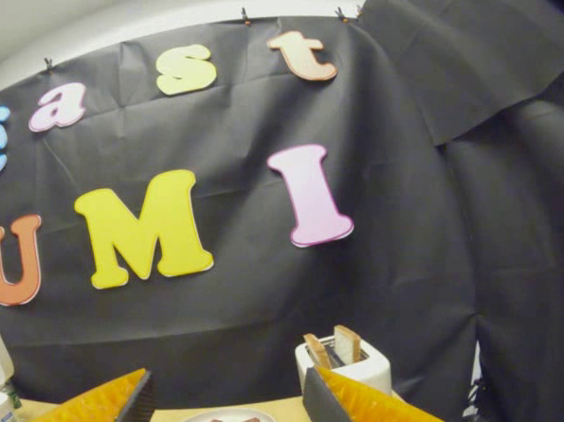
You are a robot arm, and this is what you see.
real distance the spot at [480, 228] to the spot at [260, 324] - 709 mm.
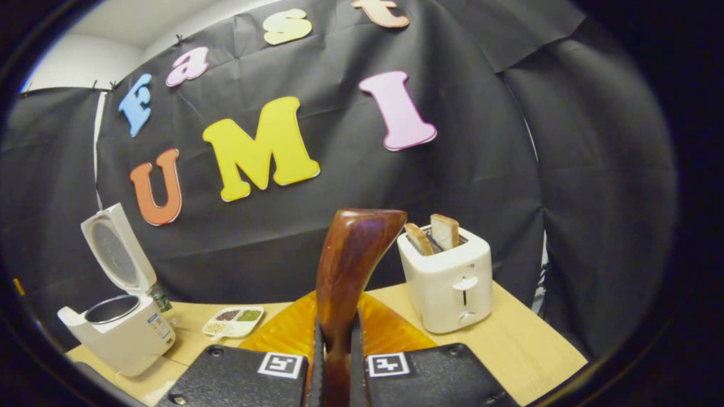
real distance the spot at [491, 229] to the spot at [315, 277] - 624 mm.
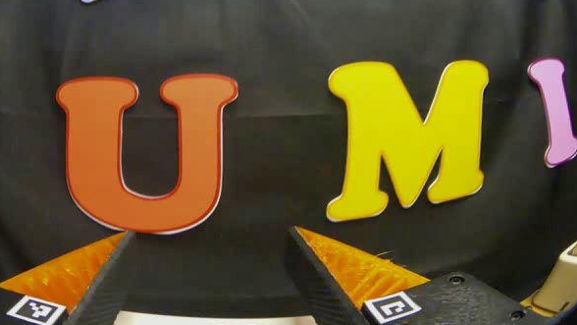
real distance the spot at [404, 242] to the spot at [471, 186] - 170 mm.
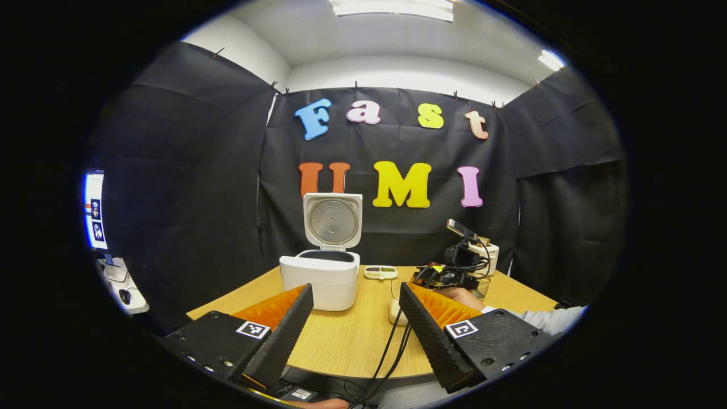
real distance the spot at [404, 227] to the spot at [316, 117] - 947 mm.
